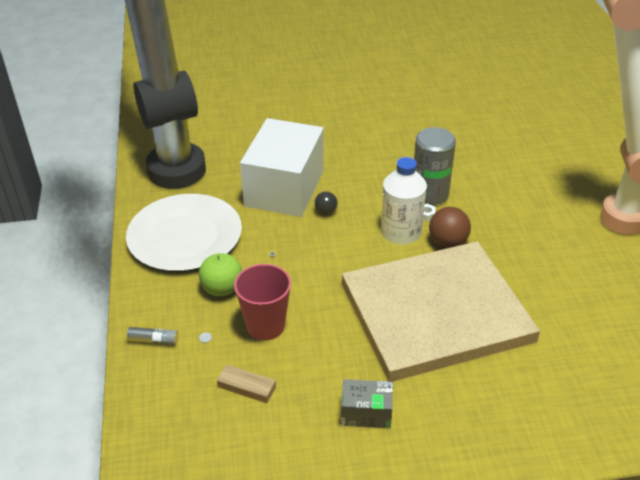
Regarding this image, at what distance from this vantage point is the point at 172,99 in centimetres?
131.4

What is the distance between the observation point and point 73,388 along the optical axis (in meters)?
2.016

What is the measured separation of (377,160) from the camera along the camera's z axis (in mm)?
1474

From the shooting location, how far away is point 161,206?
1.361 metres

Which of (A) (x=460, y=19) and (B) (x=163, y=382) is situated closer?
(B) (x=163, y=382)

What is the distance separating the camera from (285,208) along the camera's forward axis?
1354mm

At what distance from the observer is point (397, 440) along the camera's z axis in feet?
3.386

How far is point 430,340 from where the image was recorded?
1.122 meters

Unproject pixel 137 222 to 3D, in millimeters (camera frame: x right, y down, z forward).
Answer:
(-302, -29, 1330)

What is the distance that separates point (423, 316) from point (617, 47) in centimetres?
46.5

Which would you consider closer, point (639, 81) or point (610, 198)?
point (639, 81)

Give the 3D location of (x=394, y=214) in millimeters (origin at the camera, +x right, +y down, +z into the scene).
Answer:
(118, -40, 1268)

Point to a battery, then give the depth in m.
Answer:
(152, 335), 1.142 m

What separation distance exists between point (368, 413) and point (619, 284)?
475mm

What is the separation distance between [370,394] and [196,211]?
49.4 centimetres

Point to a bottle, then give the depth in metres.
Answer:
[403,203], 1.248 metres

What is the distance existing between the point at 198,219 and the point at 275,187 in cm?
14.2

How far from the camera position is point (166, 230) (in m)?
1.330

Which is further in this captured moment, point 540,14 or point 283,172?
point 540,14
